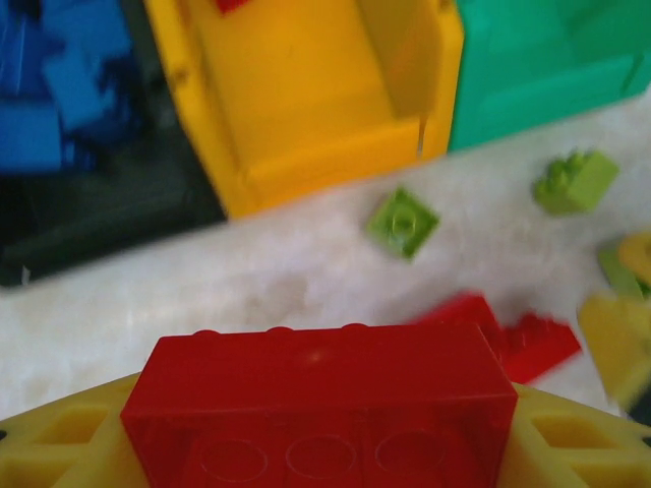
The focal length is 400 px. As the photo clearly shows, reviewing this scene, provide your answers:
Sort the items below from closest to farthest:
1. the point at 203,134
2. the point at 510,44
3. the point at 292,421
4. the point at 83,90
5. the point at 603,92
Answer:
the point at 292,421 < the point at 203,134 < the point at 83,90 < the point at 603,92 < the point at 510,44

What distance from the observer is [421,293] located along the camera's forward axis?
0.245 m

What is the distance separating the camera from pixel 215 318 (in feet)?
0.775

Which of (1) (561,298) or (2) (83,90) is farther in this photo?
(1) (561,298)

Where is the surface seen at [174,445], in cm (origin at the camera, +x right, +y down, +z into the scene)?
(-2.5, 3.4, 6.8)

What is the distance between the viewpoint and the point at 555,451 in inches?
2.29

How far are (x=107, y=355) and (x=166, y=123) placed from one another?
14.8 centimetres

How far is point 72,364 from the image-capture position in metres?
0.230

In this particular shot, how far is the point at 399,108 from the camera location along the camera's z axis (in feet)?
0.754

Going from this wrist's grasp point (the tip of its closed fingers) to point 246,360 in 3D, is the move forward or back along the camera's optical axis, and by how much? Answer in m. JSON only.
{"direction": "back", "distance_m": 0.024}

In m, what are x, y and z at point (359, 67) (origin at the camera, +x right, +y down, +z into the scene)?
(0.025, -0.108, 0.240)

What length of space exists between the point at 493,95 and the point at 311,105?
0.100 m

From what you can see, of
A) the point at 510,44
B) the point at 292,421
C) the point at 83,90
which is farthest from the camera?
the point at 510,44

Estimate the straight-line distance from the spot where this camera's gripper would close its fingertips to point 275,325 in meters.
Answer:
0.149

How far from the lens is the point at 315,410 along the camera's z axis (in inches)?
2.40

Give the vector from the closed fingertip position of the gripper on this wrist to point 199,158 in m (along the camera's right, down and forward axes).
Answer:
(-0.052, -0.073, 0.079)

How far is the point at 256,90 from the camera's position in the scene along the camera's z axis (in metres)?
0.235

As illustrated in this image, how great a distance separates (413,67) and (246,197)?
103 mm

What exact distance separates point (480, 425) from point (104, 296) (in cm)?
22.6

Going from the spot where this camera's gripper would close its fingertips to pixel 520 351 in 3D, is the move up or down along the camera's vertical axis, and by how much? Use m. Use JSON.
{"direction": "down", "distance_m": 0.022}

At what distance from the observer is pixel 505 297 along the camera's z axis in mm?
248

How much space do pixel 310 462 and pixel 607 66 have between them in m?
0.245

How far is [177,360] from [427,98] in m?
0.168

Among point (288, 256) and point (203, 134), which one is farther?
point (288, 256)

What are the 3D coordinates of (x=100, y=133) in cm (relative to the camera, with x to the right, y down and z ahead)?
(-11.5, -6.0, 20.9)

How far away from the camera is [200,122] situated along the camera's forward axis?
0.161 metres

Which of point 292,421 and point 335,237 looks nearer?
point 292,421
